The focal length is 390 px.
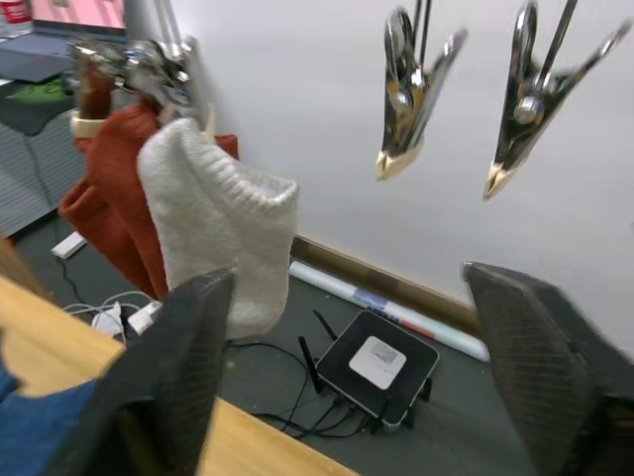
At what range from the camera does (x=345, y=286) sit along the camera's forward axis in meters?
1.162

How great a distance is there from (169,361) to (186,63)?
0.539ft

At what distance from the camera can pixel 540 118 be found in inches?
5.73

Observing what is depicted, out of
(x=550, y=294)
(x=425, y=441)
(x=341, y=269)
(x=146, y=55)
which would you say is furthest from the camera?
(x=341, y=269)

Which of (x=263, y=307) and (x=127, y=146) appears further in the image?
(x=263, y=307)

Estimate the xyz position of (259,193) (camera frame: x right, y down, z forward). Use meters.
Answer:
(-0.032, -0.024, 0.220)

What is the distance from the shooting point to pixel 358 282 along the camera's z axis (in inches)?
46.82

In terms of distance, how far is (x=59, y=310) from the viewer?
0.347 meters

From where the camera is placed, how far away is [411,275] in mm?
1073

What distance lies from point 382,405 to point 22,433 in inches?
29.57

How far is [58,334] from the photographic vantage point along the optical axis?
0.328 metres

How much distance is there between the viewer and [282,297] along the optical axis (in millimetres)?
310

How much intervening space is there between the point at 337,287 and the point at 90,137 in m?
0.986

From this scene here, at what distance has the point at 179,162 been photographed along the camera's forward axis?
19.7 centimetres

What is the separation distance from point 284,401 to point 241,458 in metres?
0.764

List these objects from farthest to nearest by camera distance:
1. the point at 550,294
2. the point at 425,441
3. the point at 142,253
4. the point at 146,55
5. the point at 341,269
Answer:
the point at 341,269 > the point at 425,441 > the point at 142,253 > the point at 146,55 > the point at 550,294

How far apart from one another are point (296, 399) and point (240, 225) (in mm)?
845

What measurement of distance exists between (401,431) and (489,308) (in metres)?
0.928

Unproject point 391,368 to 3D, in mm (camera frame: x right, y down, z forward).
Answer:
(185, 321, 939)

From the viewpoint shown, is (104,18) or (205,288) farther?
(104,18)

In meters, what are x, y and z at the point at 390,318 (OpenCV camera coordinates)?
(0.209, 0.231, 1.080)

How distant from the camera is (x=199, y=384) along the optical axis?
7.3cm

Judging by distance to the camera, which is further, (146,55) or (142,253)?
(142,253)
